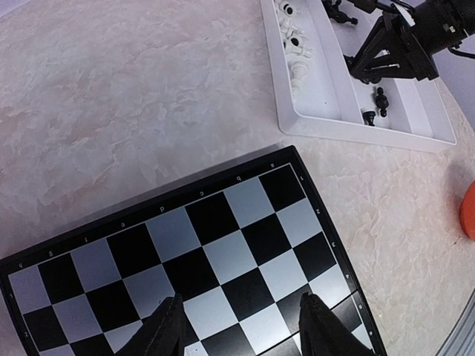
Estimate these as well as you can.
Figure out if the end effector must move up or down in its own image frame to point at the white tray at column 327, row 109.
up
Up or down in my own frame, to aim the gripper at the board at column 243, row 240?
down
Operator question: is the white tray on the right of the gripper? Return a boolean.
True
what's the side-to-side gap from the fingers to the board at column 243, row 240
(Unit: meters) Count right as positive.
0.003
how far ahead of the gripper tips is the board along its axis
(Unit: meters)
0.090
